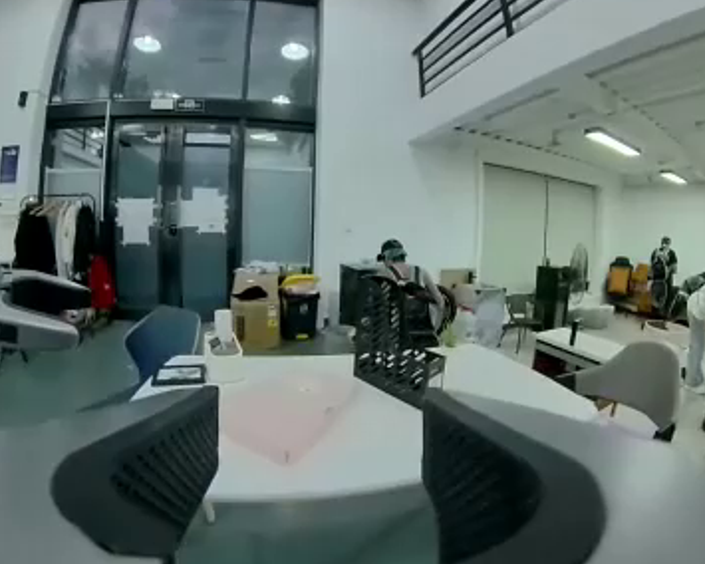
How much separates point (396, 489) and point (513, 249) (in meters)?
4.90

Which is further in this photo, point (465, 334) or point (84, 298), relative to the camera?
point (465, 334)

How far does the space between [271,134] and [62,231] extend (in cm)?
265.1

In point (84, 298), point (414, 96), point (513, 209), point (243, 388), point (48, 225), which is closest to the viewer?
point (84, 298)

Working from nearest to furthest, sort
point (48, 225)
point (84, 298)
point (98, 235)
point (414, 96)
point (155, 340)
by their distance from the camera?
point (84, 298) → point (155, 340) → point (48, 225) → point (98, 235) → point (414, 96)

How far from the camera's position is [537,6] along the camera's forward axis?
1.75 metres

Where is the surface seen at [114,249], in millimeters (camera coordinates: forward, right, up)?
(2963, -2879, 338)

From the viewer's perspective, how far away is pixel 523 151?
4.29 metres

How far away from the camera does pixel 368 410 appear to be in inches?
28.62

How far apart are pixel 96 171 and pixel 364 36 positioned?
3.85 meters

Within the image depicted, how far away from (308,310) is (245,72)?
3059mm

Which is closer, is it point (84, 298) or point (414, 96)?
point (84, 298)

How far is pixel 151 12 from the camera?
248.5 centimetres

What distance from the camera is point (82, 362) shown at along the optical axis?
2.03 metres

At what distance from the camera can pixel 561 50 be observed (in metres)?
1.53

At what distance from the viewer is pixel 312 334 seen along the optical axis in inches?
130.53

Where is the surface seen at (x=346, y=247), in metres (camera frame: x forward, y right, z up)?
(3.595, -0.068, 0.417)

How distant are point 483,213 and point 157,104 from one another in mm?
4689

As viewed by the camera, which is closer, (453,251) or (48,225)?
(48,225)

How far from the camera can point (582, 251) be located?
143.53 inches

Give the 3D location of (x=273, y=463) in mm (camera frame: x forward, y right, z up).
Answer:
(514, -140, -345)

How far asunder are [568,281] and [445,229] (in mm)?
1963

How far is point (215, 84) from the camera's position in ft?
9.80
